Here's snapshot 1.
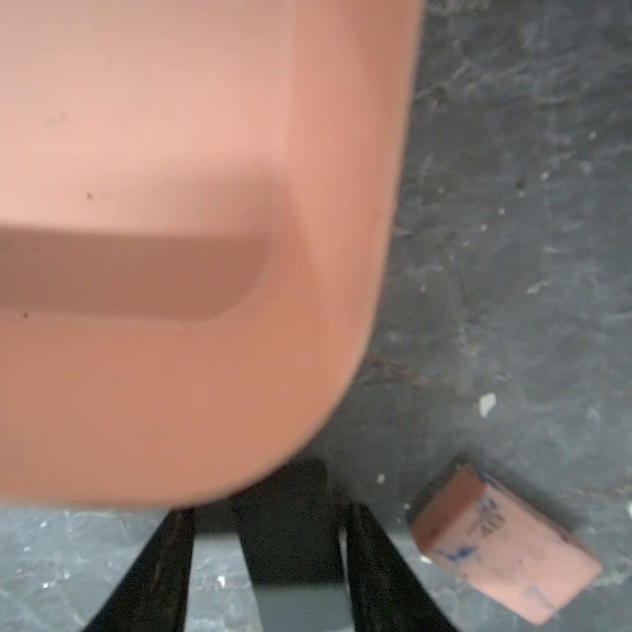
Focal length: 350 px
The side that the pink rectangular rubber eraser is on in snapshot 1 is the right.
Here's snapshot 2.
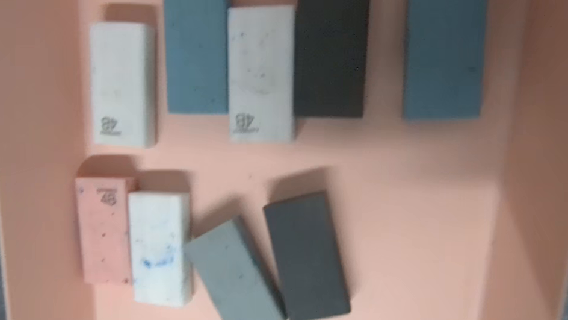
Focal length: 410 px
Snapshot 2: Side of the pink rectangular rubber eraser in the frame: left.
